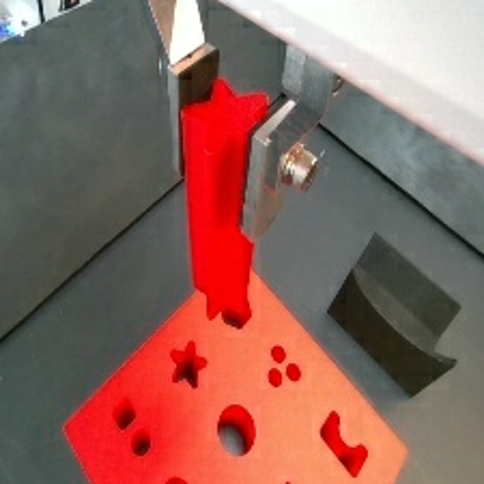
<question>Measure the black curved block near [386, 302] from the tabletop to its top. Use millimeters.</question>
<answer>64 millimetres.</answer>
